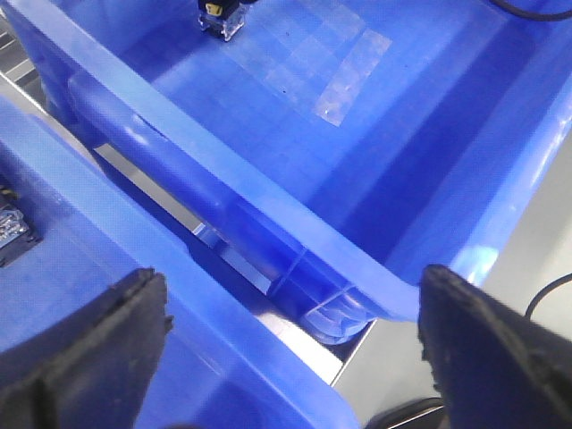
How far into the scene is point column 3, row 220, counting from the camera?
29.5 centimetres.

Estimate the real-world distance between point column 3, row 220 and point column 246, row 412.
20.6 centimetres.

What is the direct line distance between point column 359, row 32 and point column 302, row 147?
15.3 centimetres.

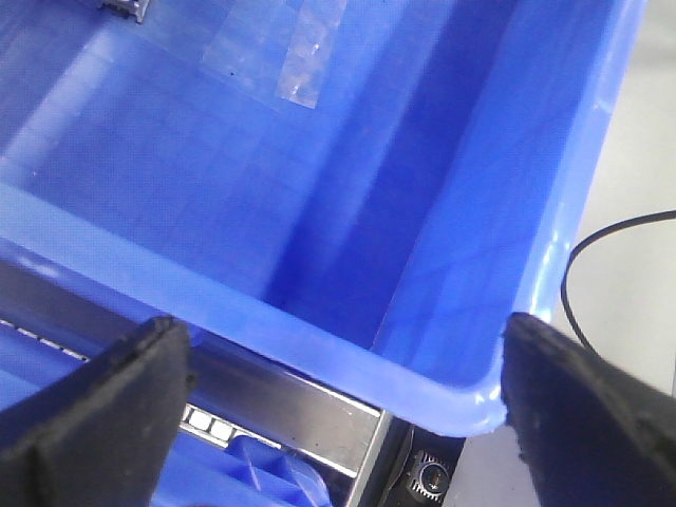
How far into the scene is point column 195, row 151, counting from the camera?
33.8 centimetres.

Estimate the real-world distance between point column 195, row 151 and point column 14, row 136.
10.6 centimetres.

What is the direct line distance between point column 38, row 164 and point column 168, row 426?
27.1 centimetres.

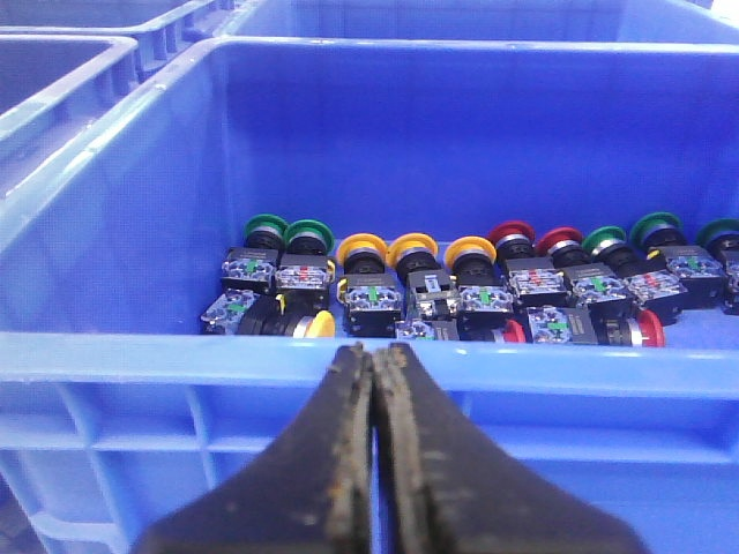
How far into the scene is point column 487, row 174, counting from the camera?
42.9 centimetres.

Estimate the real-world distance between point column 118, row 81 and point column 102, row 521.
27.7 centimetres.

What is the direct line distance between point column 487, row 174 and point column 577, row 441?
30.6 centimetres.

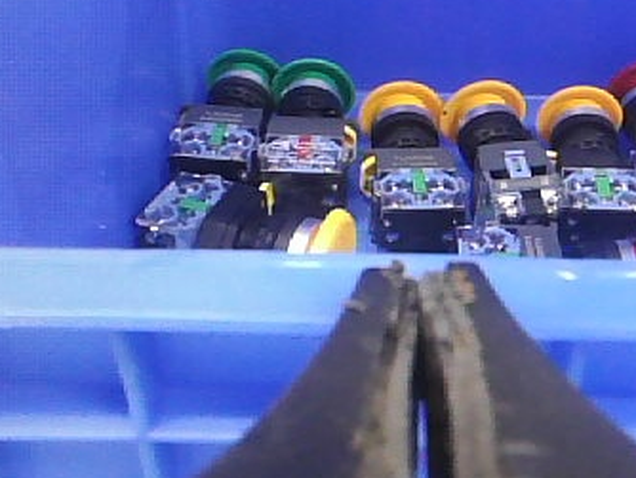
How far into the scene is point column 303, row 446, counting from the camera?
7.6 centimetres.

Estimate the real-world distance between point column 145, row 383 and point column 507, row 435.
7.9 centimetres.

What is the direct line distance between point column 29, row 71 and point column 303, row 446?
21.5 centimetres.

